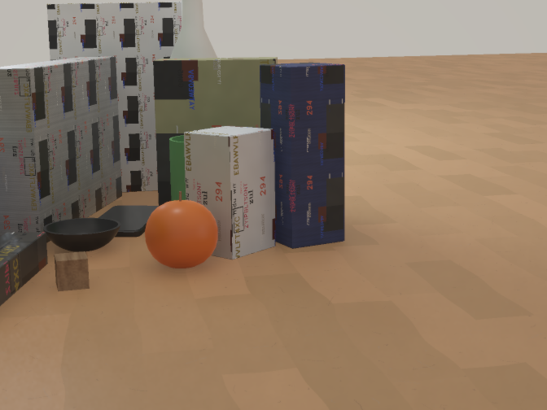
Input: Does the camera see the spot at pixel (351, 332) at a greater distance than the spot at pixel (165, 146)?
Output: no
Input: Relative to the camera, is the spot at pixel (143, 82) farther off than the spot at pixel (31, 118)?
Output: yes
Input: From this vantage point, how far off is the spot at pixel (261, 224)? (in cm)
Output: 100 centimeters
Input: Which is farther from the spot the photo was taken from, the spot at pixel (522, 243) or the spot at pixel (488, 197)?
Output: the spot at pixel (488, 197)
